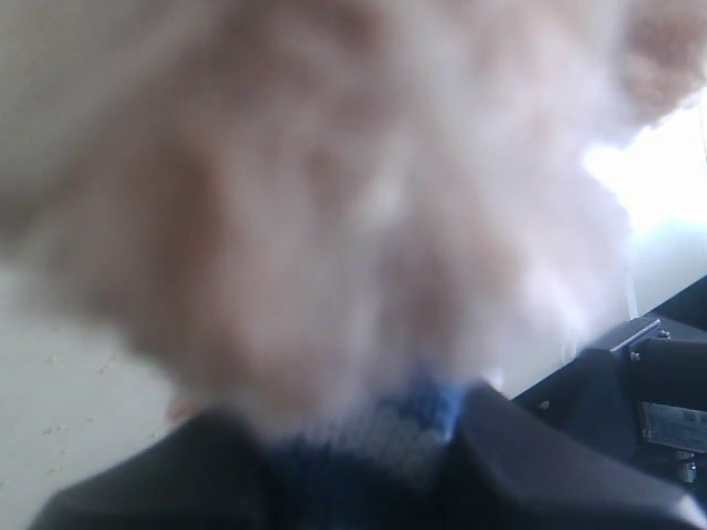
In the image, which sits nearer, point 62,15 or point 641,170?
point 62,15

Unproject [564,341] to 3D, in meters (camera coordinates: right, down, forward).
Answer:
(0.184, 0.067, 0.486)

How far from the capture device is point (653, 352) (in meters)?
0.502

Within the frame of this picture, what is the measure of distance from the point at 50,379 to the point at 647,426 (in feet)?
1.622

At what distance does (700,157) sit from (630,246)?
0.259 metres

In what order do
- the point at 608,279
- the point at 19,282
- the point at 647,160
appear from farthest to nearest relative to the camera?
the point at 647,160, the point at 608,279, the point at 19,282

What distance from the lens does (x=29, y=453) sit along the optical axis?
21.4 cm

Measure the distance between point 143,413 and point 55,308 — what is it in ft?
0.193

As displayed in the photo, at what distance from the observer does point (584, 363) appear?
0.497m

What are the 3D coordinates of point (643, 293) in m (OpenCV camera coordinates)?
(0.310, 0.030, 0.595)

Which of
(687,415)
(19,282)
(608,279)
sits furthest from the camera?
(608,279)

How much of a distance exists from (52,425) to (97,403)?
0.017 metres

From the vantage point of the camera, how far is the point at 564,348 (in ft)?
1.593

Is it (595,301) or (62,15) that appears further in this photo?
(595,301)

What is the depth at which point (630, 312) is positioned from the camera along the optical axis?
575 millimetres

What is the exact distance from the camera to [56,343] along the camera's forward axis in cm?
21.9

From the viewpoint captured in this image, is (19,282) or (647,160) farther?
(647,160)

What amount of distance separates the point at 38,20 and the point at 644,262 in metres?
0.594

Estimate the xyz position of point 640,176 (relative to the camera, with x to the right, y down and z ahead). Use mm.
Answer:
(318, -99, 608)

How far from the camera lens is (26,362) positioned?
212mm

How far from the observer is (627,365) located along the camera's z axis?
1.651 ft

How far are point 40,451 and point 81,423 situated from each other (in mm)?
17

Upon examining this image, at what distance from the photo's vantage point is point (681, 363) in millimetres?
483
